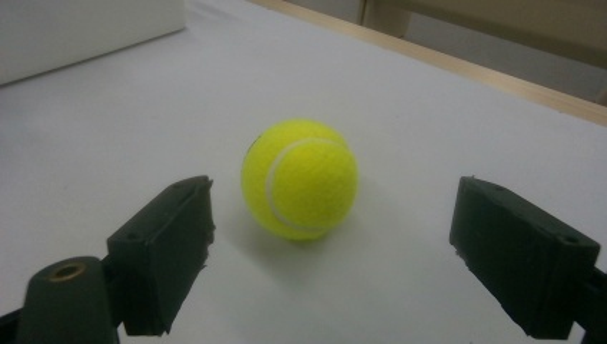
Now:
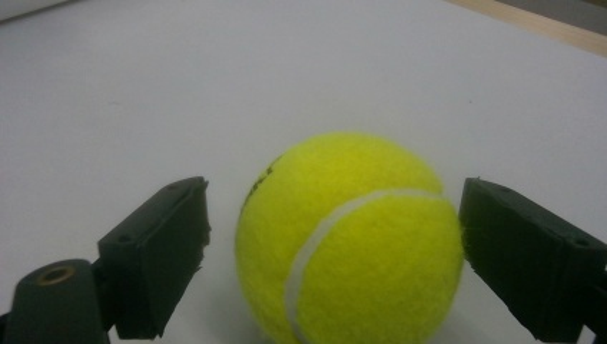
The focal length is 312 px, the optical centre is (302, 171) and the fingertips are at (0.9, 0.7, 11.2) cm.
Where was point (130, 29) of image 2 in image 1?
[161, 67]
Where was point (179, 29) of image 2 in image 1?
[196, 67]
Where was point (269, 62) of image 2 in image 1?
[262, 89]
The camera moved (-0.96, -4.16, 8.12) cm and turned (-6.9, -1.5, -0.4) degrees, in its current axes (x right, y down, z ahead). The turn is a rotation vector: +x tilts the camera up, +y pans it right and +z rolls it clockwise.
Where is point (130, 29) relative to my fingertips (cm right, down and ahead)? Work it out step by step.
Match in image 1: (161, 67)
Lens distortion: small
Without the rotation = (161, 67) rotated by (6.9, 1.5, 0.4) degrees = (165, 24)
Parallax in x = 165 - 130 = 35 px
Pixels from centre = 165 - 302 = -137 px
Depth = (focal length * move right - pixels from centre * move ahead) / parallax = (312 * (-0.96) - (-137) * 8.12) / 35 = (-299.52 - (-1112.44)) / 35 = 812.92 / 35 = 23.2 cm
Right of the camera ≈ -13.0 cm
Down from the camera ≈ -10.6 cm
Offset = (right, down, depth) - fingertips = (-13.0, -10.6, 23.2) - (0.9, 0.7, 11.2) = (-13.9, -11.3, 12.0) cm
Is that point where the fingertips would close? no
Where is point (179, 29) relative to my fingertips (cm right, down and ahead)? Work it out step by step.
Match in image 1: (196, 67)
Lens distortion: small
Without the rotation = (196, 67) rotated by (6.9, 1.5, 0.4) degrees = (201, 24)
Parallax in x = 201 - 179 = 22 px
Pixels from centre = 201 - 302 = -101 px
Depth = (focal length * move right - pixels from centre * move ahead) / parallax = (312 * (-0.96) - (-101) * 8.12) / 22 = (-299.52 - (-820.12)) / 22 = 520.6 / 22 = 23.7 cm
Right of the camera = (x - centre x) * depth / focal length = (179 - 302) * 23.7 / 312 = -9.3 cm
Down from the camera = (y - centre y) * depth / focal length = (29 - 171) * 23.7 / 312 = -10.8 cm
Offset = (right, down, depth) - fingertips = (-9.3, -10.8, 23.7) - (0.9, 0.7, 11.2) = (-10.2, -11.5, 12.5) cm
Is that point where the fingertips would close? no
